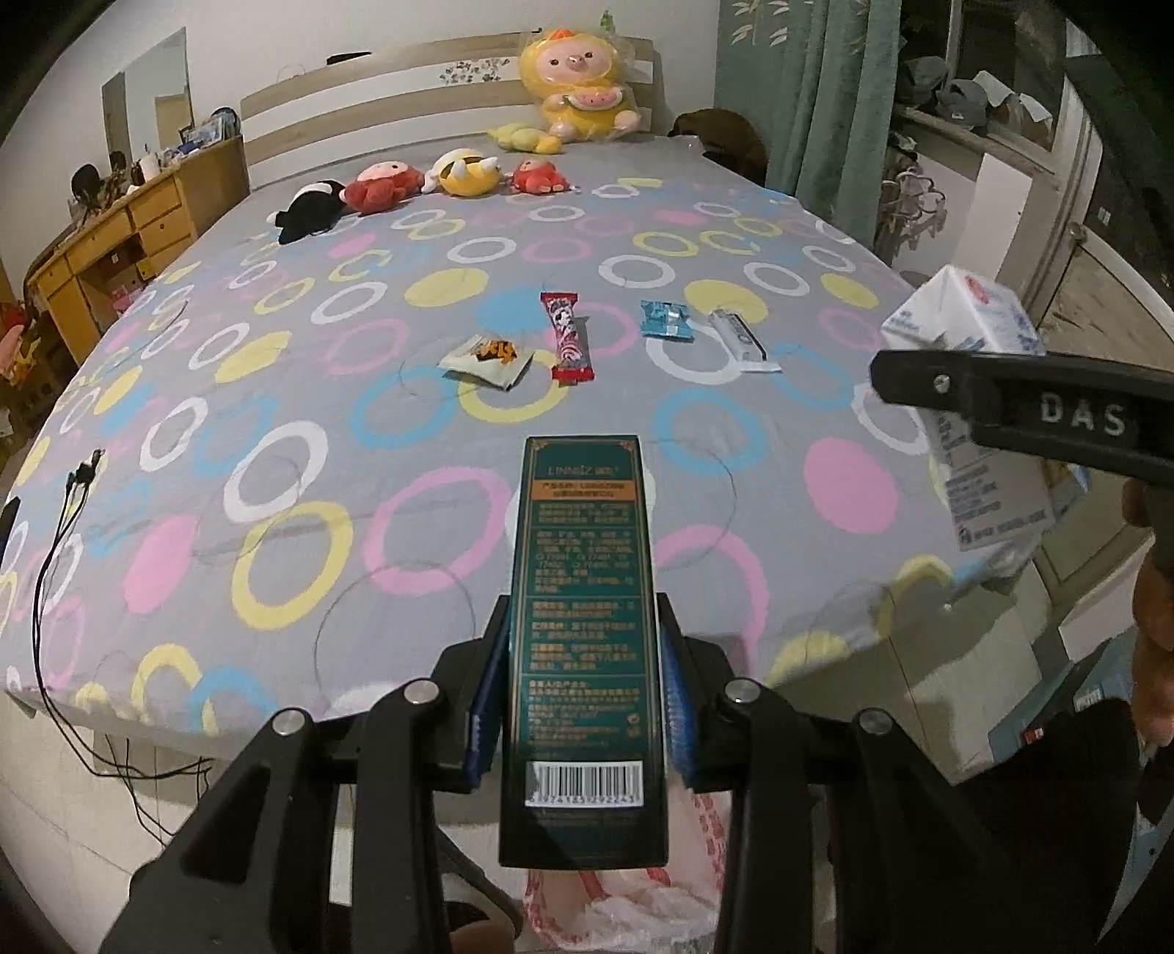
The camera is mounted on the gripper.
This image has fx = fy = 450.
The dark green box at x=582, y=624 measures 3.4 cm across.
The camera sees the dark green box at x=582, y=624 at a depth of 10.2 cm.
